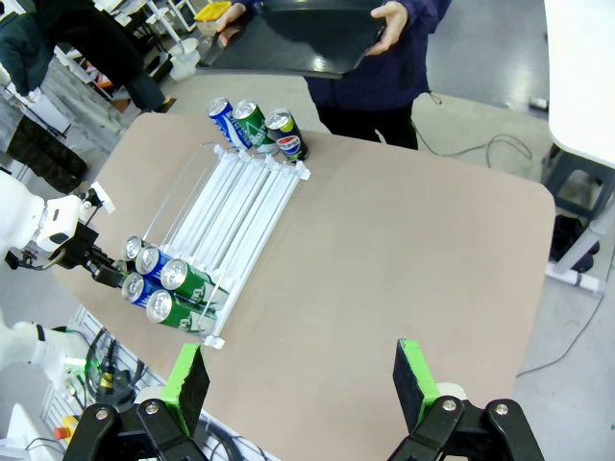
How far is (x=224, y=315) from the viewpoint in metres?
0.611

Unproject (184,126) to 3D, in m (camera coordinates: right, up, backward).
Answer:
(-0.345, 0.312, -0.897)

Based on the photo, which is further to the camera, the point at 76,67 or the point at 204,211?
the point at 76,67

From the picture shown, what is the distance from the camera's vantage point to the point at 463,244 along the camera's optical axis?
1.744 feet

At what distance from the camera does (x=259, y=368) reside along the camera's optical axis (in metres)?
0.558

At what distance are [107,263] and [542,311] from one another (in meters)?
1.498

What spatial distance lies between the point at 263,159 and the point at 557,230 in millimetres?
1223

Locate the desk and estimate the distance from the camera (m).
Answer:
(404, 250), 0.562 m

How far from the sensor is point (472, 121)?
1.630 meters

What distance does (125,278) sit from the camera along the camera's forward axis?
546mm

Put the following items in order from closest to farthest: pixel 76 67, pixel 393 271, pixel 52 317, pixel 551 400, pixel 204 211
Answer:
pixel 393 271
pixel 204 211
pixel 551 400
pixel 52 317
pixel 76 67

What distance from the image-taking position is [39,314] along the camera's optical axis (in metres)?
2.153

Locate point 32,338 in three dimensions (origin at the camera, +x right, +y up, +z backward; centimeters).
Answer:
(-73.1, -26.4, -69.2)

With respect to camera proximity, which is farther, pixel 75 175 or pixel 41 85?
pixel 75 175

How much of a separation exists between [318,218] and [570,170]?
42.87 inches

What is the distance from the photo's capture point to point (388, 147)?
2.130 ft

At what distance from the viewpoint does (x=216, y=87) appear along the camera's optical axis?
2415mm

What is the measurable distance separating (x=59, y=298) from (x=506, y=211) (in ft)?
9.056
